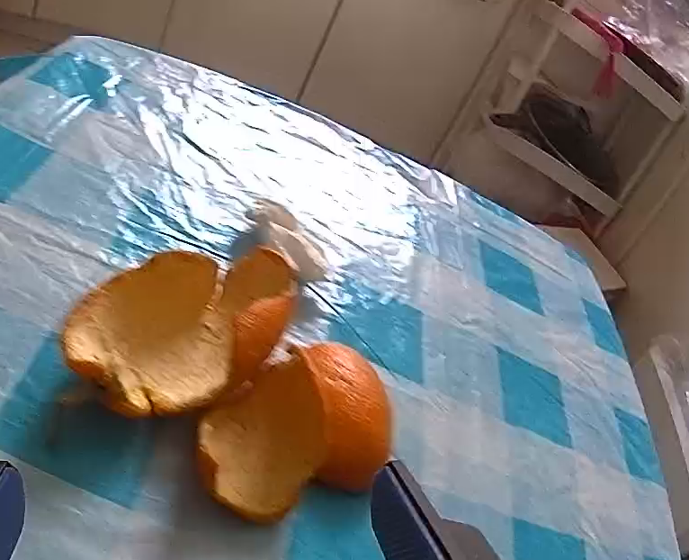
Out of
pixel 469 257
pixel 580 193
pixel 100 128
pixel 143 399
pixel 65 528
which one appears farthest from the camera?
pixel 580 193

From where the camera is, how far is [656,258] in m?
1.014

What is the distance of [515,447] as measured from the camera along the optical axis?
0.273 meters

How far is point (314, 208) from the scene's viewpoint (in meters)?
0.339

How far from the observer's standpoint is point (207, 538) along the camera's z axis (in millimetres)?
164

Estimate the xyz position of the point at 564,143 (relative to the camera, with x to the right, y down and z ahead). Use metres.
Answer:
(0.505, -0.301, 1.152)

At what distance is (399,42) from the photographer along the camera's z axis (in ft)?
4.006

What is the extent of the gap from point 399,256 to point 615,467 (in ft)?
0.632

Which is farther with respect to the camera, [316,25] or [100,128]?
[316,25]

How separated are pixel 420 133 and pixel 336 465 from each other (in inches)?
49.40

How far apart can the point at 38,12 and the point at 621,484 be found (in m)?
1.522

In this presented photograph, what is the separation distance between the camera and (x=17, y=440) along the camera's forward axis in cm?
15.3

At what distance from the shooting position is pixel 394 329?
29.1 cm

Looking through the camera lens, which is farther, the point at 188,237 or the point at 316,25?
the point at 316,25

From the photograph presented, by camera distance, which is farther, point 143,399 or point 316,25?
point 316,25

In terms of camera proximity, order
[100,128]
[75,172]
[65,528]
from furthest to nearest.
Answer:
1. [100,128]
2. [75,172]
3. [65,528]

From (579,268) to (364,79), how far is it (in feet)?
3.093

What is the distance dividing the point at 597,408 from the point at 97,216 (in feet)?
1.068

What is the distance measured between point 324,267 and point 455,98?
1142mm

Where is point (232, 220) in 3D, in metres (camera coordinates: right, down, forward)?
(-0.059, -0.032, 0.293)

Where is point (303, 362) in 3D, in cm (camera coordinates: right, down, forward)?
(-1.5, 3.1, 20.9)

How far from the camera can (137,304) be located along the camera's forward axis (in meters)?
0.196

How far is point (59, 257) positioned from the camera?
0.716 ft
